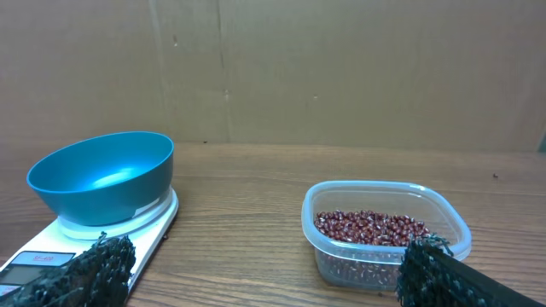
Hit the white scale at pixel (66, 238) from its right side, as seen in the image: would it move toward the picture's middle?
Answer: no
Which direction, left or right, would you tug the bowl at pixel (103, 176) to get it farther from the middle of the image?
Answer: left
